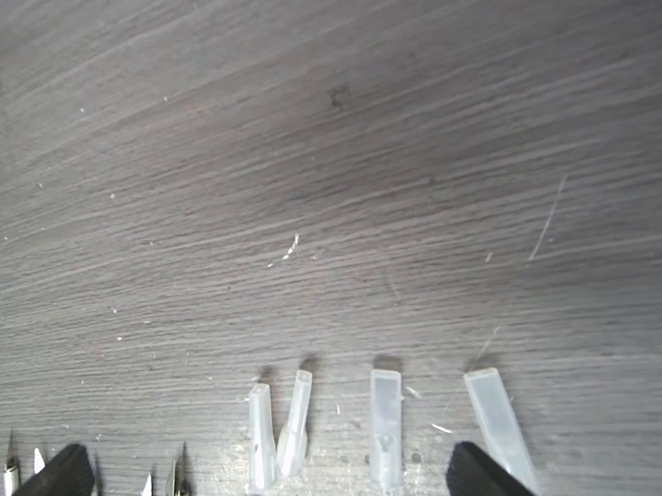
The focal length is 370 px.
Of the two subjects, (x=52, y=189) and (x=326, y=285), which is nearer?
(x=326, y=285)

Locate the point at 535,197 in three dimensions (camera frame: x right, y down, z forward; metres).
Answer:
(0.070, -0.016, 0.141)

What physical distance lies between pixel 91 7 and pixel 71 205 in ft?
0.323

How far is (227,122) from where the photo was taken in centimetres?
16.5

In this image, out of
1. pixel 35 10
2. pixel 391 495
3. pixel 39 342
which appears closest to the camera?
pixel 391 495

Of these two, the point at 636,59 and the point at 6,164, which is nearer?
the point at 636,59

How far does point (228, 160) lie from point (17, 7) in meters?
0.163

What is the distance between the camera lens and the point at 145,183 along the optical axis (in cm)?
17.8

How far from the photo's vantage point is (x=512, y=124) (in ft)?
0.462

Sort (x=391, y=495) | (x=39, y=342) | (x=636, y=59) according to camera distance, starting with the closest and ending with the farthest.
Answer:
(x=636, y=59) < (x=391, y=495) < (x=39, y=342)

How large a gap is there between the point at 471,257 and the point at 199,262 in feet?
0.392

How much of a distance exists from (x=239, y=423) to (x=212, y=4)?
185 mm

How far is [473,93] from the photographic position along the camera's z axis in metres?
0.143

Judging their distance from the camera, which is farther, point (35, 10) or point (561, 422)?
point (35, 10)

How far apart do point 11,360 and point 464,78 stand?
0.297m

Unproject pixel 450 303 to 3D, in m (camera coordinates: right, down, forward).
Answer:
(0.044, 0.020, 0.150)

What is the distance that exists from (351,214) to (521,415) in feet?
0.309

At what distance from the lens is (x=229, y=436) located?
17.9 cm

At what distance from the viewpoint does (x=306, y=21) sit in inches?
6.06

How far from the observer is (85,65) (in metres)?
0.181

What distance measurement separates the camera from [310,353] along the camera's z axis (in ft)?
0.542

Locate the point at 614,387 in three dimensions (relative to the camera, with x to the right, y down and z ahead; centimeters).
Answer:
(9.4, 4.4, 14.0)

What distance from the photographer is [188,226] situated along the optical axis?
17.5 centimetres
